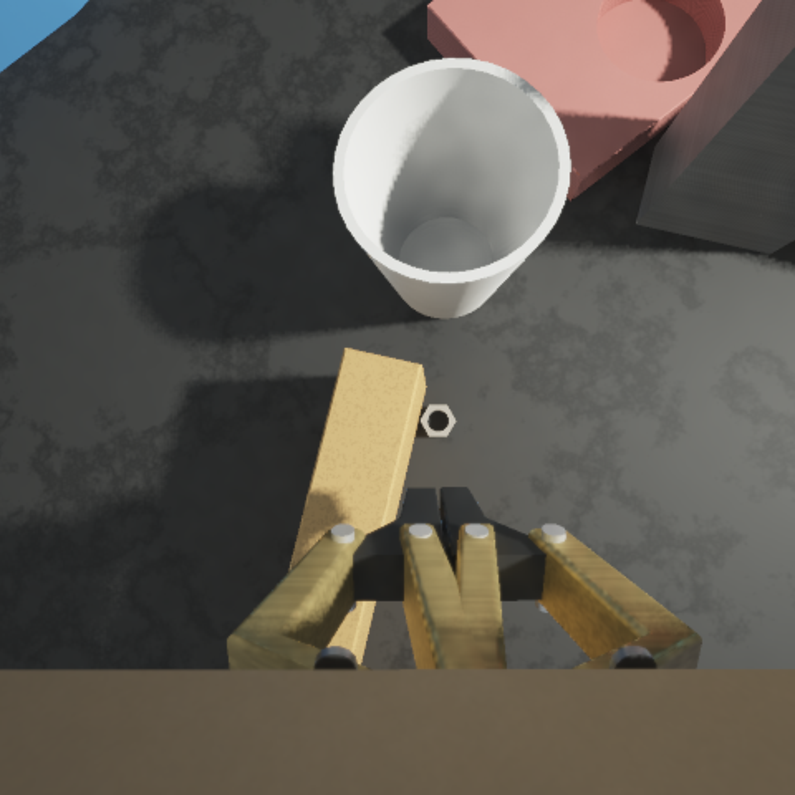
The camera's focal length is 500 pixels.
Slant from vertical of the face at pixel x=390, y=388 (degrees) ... 90
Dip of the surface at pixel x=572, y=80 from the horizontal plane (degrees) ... 0
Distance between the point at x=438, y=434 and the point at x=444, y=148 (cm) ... 11
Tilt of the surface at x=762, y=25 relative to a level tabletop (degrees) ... 90
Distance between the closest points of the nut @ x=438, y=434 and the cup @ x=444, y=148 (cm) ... 4
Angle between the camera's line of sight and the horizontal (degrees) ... 83
